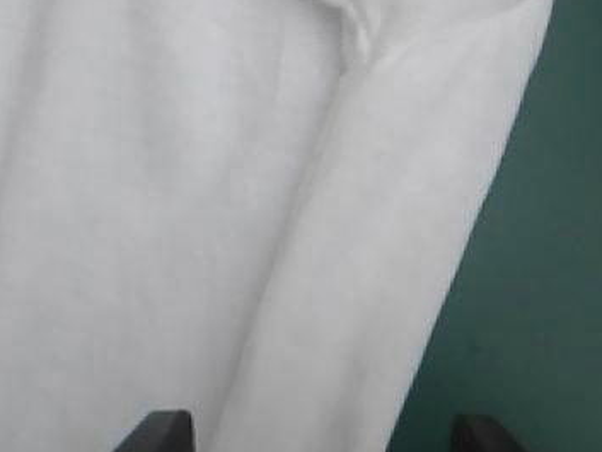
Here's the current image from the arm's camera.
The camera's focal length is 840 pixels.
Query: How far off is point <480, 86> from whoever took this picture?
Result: 19.0 centimetres.
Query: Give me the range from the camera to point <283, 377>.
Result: The camera is 18.1 centimetres from point <283, 377>.
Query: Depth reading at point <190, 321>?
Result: It's about 18.4 centimetres away.
